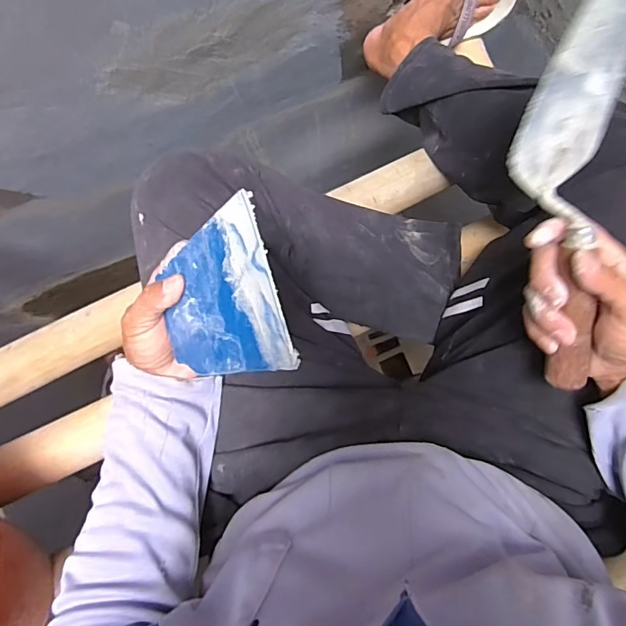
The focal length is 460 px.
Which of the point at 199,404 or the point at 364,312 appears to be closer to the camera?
the point at 199,404

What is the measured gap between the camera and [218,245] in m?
0.310

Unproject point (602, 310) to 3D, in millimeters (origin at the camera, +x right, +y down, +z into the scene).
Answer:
(209, -3, 310)

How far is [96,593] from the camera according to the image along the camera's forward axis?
0.382 meters

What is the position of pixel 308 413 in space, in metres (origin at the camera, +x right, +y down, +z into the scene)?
(0.000, 0.087, 0.446)

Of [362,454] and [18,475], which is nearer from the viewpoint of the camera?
[362,454]

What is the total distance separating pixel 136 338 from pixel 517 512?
307 millimetres

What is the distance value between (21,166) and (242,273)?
22.77 inches

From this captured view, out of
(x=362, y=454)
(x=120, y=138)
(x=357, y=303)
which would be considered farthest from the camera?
(x=120, y=138)

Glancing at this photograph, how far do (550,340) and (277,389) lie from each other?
24.0cm

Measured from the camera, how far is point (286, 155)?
1.056 meters

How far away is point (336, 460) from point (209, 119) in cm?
59.5

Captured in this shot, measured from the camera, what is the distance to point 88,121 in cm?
63.2

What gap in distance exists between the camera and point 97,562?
0.387m

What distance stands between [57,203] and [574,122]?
2.839ft

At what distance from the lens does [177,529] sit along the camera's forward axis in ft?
1.337

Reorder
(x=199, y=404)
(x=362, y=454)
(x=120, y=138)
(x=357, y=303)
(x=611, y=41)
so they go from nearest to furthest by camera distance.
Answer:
(x=611, y=41), (x=362, y=454), (x=199, y=404), (x=357, y=303), (x=120, y=138)

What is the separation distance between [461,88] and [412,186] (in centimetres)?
13.3

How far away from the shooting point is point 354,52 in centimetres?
68.1

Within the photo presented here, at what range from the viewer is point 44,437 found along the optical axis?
572 mm

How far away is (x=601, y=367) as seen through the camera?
334 mm

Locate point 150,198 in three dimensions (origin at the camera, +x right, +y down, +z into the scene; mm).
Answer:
(-139, -104, 416)
